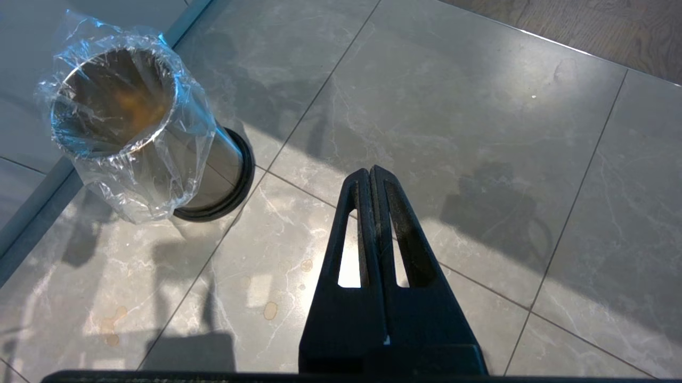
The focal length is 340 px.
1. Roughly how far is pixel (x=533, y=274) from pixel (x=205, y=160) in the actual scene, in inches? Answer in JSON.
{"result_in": 25.0}
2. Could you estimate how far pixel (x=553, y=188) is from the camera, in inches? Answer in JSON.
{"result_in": 27.4}
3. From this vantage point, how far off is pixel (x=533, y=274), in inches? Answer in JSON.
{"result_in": 25.6}
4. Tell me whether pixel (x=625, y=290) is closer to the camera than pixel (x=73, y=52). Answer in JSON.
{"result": false}
